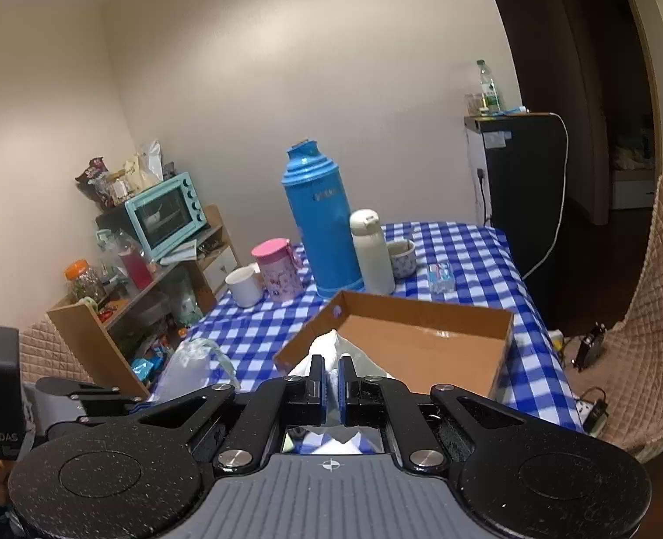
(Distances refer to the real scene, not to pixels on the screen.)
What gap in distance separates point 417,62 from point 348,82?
0.295 metres

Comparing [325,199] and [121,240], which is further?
[121,240]

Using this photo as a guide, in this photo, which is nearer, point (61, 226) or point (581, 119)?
point (61, 226)

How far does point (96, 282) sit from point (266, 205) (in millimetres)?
858

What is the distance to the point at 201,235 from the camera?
59.35 inches

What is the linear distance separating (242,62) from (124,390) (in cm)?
142.3

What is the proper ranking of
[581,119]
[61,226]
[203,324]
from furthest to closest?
[581,119], [61,226], [203,324]

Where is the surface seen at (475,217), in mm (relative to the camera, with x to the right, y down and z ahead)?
(634, -232, 1332)

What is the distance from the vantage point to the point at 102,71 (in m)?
1.203

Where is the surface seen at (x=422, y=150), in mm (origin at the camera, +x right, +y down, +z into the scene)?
(377, -496, 1257)

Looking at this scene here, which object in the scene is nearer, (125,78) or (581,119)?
(125,78)

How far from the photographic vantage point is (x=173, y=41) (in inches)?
46.51

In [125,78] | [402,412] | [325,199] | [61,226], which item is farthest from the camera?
[125,78]

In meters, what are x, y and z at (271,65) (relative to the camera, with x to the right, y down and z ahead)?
(-0.255, -0.881, 1.192)

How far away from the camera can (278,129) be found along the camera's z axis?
1.337 m

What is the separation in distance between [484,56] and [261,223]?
1.283 m

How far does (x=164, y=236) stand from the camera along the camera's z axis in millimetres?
1337

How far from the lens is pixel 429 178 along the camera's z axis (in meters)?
1.305

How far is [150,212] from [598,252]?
2.731 m

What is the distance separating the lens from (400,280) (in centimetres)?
75.3

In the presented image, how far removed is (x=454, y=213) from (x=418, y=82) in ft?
1.917

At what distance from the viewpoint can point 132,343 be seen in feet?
3.924

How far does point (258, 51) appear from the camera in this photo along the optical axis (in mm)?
1168
